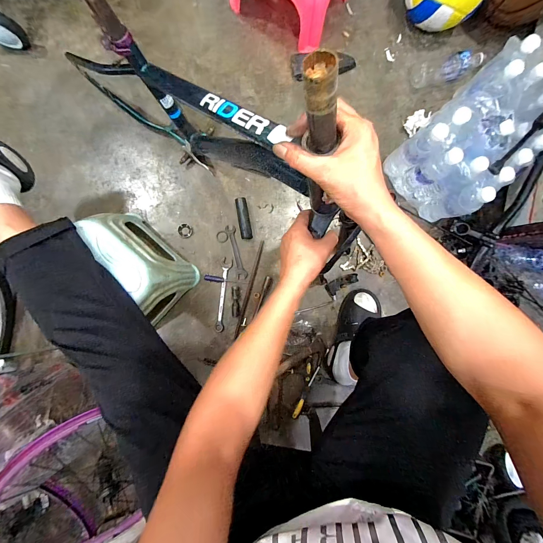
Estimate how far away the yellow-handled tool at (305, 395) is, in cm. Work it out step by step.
Opposite edges: (316, 367), (295, 419)
Physical size across the view ≈ 16.3 cm
Size in pixels = sqrt((316 - 295)^2 + (419 - 367)^2) = 56 px
Focal length ≈ 270 px
Depth = focal length * physical size / size in pixels = 270 * 16.3 / 56 = 78.6 cm
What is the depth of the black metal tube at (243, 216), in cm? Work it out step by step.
Opposite edges: (240, 197), (247, 240)
Physical size across the view ≈ 12.5 cm
Size in pixels = sqrt((247 - 240)^2 + (240 - 197)^2) = 44 px
Depth = focal length * physical size / size in pixels = 270 * 12.5 / 44 = 76.7 cm
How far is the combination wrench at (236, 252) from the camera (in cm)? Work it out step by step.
Opposite edges: (231, 227), (242, 280)
Physical size across the view ≈ 15.9 cm
Size in pixels = sqrt((242 - 231)^2 + (280 - 227)^2) = 54 px
Depth = focal length * physical size / size in pixels = 270 * 15.9 / 54 = 79.5 cm
